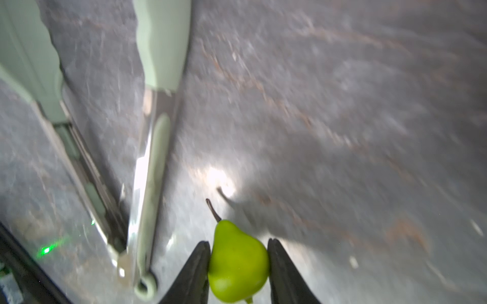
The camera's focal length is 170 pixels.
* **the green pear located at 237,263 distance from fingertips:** 2.0 centimeters
